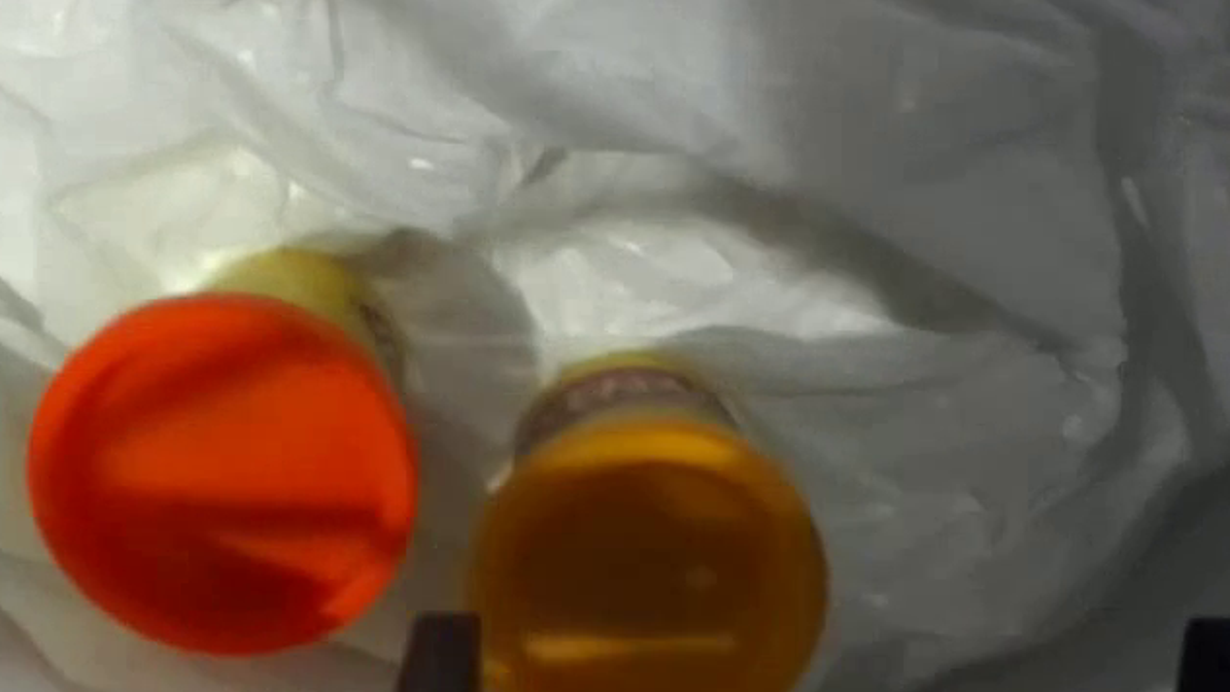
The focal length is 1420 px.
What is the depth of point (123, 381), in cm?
17.7
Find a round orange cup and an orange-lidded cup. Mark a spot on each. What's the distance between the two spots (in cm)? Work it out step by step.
Round orange cup: at (220, 444), depth ≈ 18.2 cm
Orange-lidded cup: at (651, 570), depth ≈ 18.7 cm
Offset in the image plane ≈ 5.8 cm
Depth offset = 18.7 - 18.2 = 0.5 cm
Total distance = √(offset in the image plane² + depth offset²) = √(5.8² + 0.5²) = 5.8 cm
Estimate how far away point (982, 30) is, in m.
0.196
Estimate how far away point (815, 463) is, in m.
0.235
